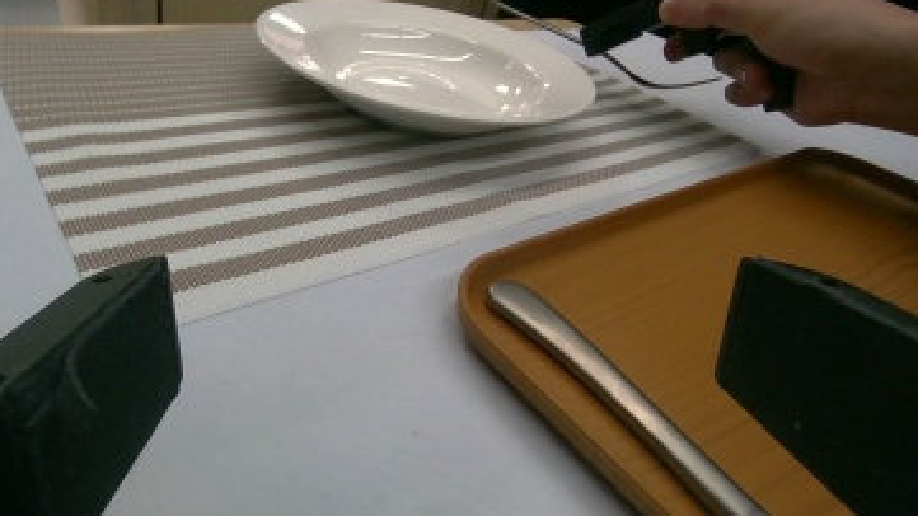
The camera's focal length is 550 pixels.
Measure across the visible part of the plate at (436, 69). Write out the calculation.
Physical size ≈ 19.4 cm
Opposite edges: (261, 42), (593, 97)
Apparent size = √((593 - 261)² + (97 - 42)²) = 337 px
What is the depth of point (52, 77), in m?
0.306
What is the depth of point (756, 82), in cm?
36.6
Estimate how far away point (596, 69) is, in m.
0.504
